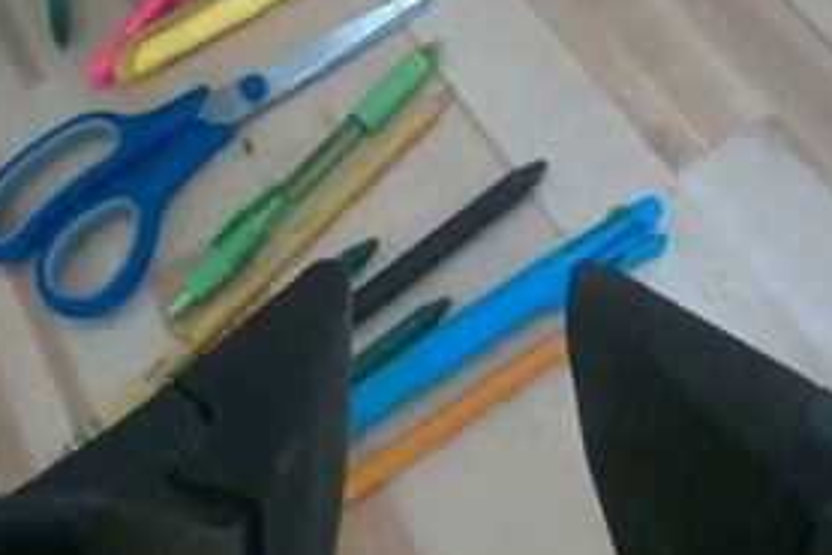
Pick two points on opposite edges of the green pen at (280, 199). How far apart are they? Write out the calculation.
True size ≈ 14.1 cm
Edges: (166, 313), (436, 44)
Size in pixels = sqrt((436 - 166)^2 + (313 - 44)^2) = 381 px
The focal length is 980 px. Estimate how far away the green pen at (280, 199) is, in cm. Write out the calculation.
Depth = focal length * true size / size in pixels = 980 * 14.1 / 381 = 36.3 cm
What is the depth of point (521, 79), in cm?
36.6
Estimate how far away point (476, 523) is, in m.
0.300
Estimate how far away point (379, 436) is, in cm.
31.6
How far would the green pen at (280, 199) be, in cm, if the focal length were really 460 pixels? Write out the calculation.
Depth = focal length * true size / size in pixels = 460 * 14.1 / 381 = 17.0 cm
